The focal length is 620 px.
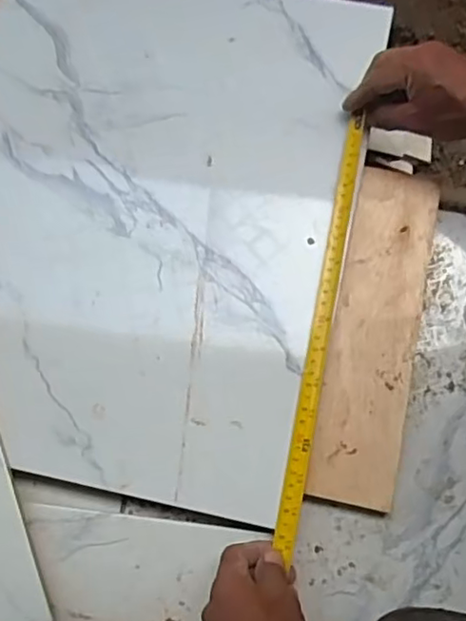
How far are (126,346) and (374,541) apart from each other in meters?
0.26

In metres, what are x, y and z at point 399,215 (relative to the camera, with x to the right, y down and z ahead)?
(0.151, -0.085, 0.559)

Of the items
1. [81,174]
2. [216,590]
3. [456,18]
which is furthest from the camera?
[456,18]

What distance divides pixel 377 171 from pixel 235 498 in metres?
0.32

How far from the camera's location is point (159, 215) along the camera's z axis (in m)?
0.56

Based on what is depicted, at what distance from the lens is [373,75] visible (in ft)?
1.75

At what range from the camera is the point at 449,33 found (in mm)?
751

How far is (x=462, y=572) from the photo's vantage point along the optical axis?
0.49 m

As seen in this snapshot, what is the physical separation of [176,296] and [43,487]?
19.4cm

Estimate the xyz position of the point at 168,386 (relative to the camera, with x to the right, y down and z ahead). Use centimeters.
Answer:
(-5.3, 6.4, 51.9)

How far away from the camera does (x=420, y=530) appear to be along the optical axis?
1.647 feet

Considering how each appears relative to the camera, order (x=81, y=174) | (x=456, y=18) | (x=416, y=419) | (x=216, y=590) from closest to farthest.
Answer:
(x=216, y=590) < (x=416, y=419) < (x=81, y=174) < (x=456, y=18)

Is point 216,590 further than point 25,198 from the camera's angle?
No

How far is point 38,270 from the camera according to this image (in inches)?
21.65

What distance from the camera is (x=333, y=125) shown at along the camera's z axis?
58.0 cm

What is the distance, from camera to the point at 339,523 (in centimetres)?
50.7

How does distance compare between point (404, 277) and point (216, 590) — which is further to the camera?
point (404, 277)

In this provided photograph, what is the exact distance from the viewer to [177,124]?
59.2 centimetres

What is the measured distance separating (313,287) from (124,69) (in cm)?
28.4

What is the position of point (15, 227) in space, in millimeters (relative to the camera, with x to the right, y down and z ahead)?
(-193, -73, 562)

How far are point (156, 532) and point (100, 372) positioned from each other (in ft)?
0.45

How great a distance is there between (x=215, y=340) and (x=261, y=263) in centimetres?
7.9

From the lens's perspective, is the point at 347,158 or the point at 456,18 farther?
the point at 456,18
